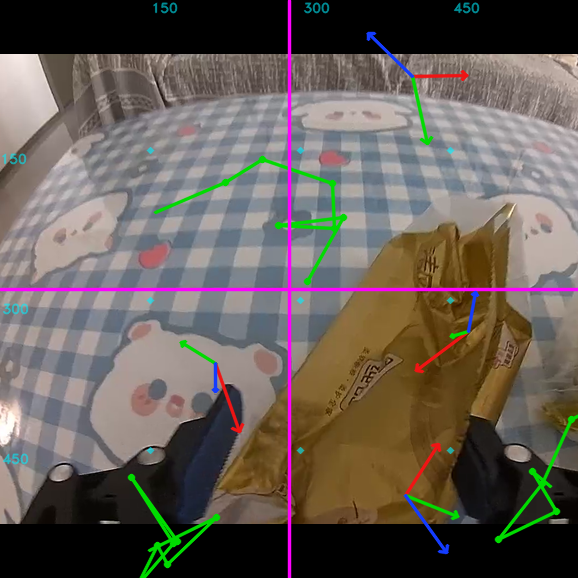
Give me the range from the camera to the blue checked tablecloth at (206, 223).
211 mm
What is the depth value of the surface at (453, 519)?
99 mm
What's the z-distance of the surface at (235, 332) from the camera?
162 mm
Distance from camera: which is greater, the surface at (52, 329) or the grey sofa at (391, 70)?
the grey sofa at (391, 70)
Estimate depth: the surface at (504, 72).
590 mm
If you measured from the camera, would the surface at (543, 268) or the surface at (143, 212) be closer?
the surface at (543, 268)
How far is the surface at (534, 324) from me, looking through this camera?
144 mm
